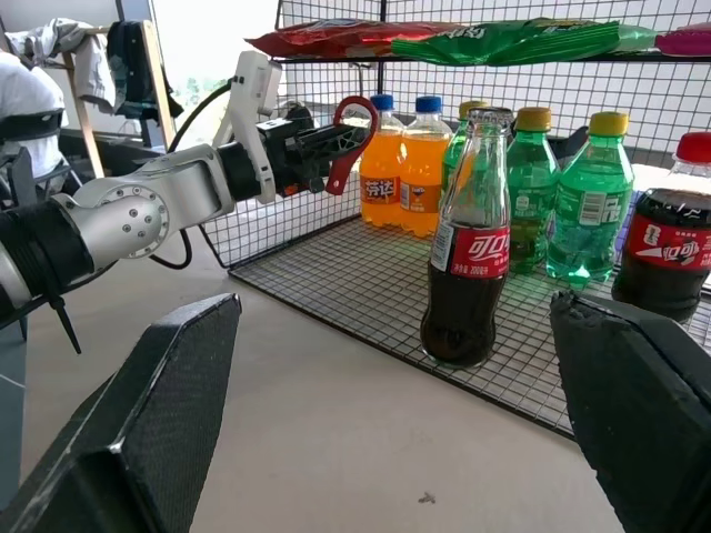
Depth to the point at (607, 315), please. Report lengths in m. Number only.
0.08

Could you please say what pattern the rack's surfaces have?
They have a grid pattern made of thin black crossing wires.

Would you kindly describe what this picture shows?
A robot arm with a red tool at its end reaches toward a black wire rack holding bottles of orange, green and dark soda, with colourful packets on the shelf above.

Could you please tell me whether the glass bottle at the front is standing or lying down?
Standing upright

